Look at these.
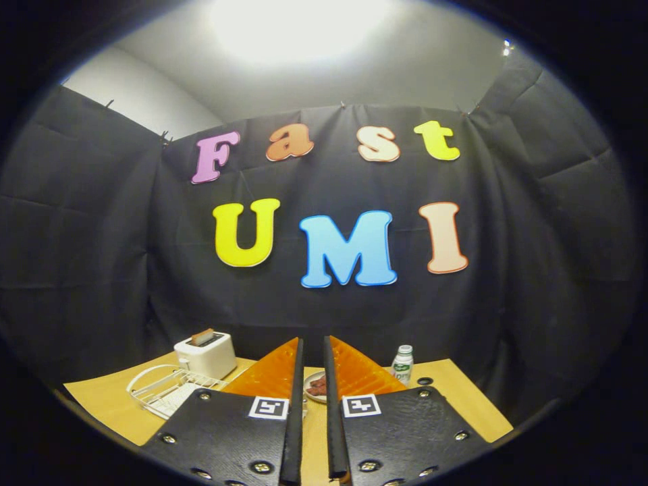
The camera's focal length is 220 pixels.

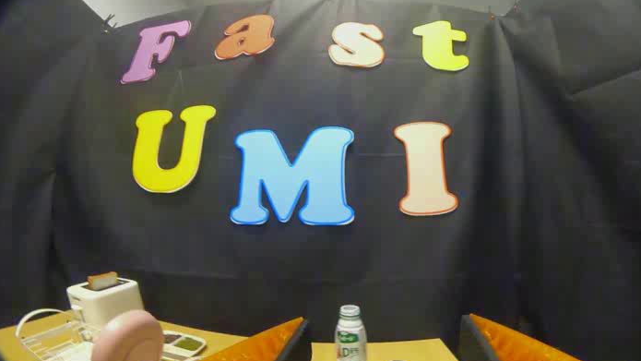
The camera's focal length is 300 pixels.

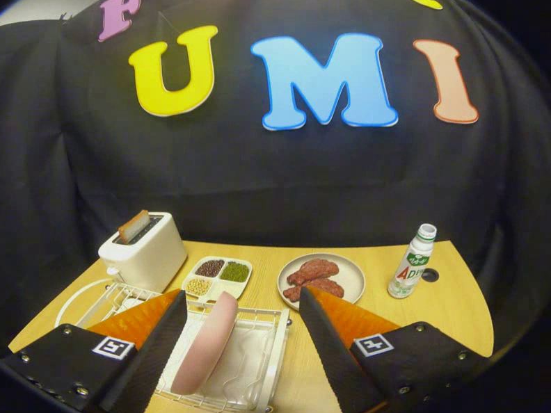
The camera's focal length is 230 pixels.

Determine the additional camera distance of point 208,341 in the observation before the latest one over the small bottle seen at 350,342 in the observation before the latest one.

185 mm

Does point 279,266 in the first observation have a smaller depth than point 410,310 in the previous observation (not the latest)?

No

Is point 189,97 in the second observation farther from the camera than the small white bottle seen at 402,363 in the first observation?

Yes

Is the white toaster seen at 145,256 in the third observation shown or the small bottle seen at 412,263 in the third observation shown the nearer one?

The small bottle

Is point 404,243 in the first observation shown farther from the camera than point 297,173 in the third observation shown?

Yes

